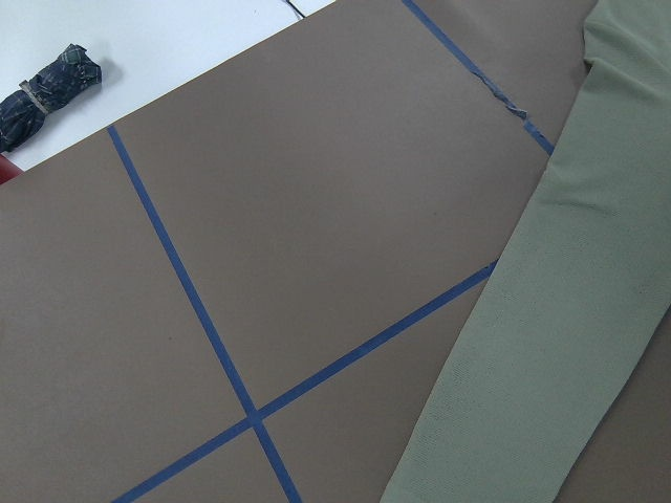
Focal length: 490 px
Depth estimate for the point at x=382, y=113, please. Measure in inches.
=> 22.1 inches
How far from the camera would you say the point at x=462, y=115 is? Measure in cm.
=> 54.6 centimetres
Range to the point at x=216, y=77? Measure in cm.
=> 60.9 centimetres
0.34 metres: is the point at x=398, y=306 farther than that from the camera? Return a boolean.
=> True
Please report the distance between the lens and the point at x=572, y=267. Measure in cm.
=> 46.9 centimetres
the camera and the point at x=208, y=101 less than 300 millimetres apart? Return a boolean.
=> False
